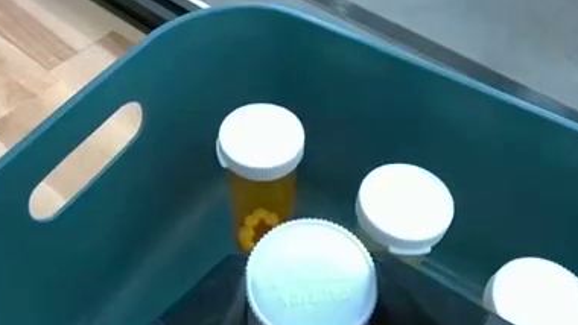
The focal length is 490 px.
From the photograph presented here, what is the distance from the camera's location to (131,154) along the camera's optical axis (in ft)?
0.52

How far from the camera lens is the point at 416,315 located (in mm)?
84

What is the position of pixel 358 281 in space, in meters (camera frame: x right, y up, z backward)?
(0.013, -0.023, -0.094)

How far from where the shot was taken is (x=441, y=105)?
0.15 metres

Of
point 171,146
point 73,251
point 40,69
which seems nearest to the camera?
point 73,251

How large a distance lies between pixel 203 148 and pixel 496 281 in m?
0.11

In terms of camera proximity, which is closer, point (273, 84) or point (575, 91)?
point (273, 84)

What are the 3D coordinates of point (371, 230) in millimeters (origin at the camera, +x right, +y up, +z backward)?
(23, -19, -136)

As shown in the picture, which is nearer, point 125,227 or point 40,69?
point 125,227

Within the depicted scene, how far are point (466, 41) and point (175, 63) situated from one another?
1.50 metres

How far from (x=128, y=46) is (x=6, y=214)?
0.16 meters

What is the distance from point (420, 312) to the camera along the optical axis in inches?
3.21

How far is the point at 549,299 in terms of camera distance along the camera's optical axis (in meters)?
0.12

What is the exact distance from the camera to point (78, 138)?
140mm

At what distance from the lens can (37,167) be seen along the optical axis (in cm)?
13.1

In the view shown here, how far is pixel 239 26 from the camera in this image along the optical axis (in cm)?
16.6

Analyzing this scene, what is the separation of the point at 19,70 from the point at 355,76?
0.19 m

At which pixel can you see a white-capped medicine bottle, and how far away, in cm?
[309, 289], 9.2 cm
